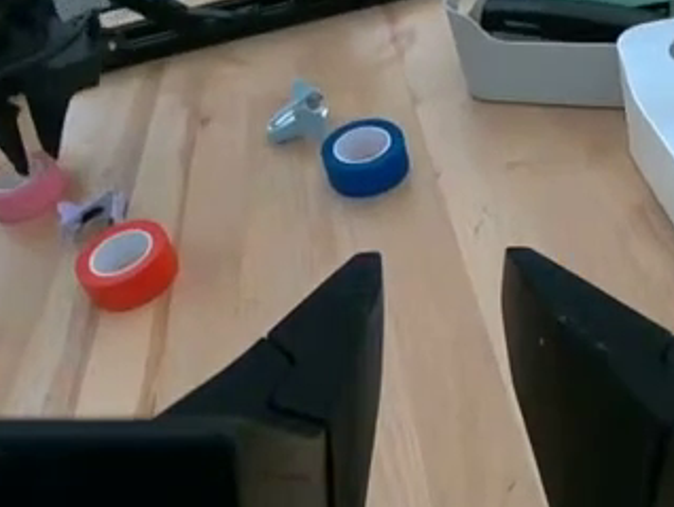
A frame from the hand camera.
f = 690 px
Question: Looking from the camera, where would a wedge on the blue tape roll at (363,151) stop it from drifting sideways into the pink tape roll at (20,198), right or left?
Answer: Left.

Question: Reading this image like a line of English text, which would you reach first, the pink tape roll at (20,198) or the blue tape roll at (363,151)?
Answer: The pink tape roll.

